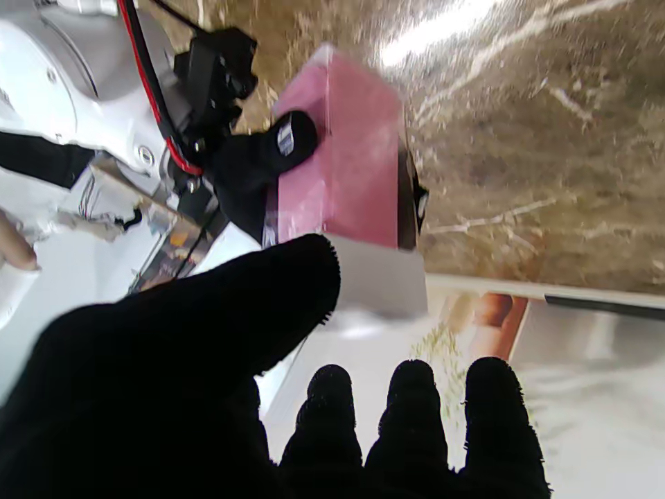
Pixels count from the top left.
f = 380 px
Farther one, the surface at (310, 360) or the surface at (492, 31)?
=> surface at (310, 360)
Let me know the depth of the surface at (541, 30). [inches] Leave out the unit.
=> 10.0
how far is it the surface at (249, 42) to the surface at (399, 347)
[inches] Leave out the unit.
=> 31.5
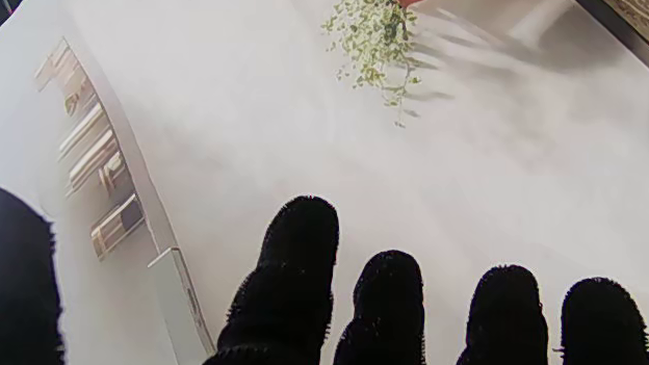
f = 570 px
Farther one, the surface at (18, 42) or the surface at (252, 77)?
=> surface at (18, 42)
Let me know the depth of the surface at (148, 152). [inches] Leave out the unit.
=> 37.3
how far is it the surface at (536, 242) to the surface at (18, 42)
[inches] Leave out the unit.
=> 44.4
